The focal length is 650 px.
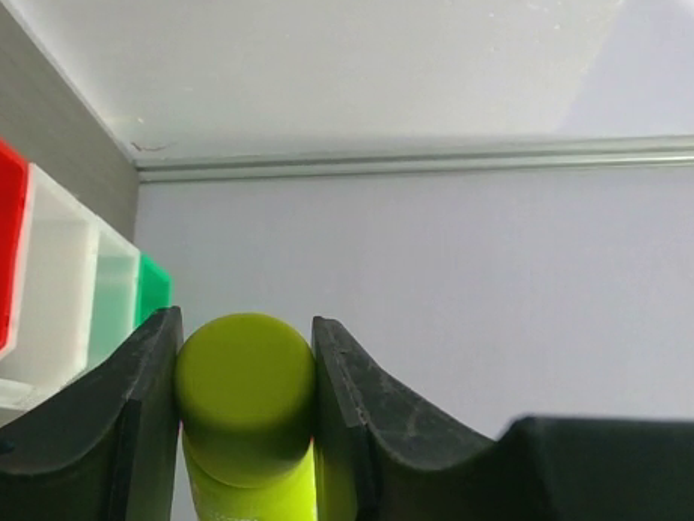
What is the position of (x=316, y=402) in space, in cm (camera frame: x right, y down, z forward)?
(-0.6, 2.5, 11.7)

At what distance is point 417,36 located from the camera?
0.696 m

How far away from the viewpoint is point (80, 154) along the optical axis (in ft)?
2.394

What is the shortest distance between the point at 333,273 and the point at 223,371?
791 millimetres

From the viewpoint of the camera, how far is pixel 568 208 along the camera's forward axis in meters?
0.936

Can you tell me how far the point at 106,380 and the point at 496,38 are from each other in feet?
2.250

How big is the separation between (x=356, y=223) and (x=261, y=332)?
0.810 metres

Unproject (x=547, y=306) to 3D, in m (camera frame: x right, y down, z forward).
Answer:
(0.257, 0.059, 0.898)

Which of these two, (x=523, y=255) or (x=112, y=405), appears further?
(x=523, y=255)

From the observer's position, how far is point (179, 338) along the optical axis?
12.8cm

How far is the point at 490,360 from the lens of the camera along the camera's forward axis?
2.876 ft

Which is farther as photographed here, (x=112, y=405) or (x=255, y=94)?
(x=255, y=94)

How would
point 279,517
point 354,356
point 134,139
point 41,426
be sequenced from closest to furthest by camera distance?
point 41,426 < point 354,356 < point 279,517 < point 134,139

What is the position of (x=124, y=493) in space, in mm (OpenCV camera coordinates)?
(-26, 27, 73)

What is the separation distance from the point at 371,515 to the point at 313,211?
34.74 inches

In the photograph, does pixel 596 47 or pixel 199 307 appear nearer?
pixel 596 47

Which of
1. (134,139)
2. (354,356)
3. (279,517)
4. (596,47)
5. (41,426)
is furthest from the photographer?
(134,139)

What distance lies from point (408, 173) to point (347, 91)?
0.661 feet

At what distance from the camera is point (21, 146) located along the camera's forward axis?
23.36 inches

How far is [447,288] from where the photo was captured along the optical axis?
906mm

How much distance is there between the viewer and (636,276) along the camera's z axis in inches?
35.77

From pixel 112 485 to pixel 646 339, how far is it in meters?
0.910

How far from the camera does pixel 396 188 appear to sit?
948mm
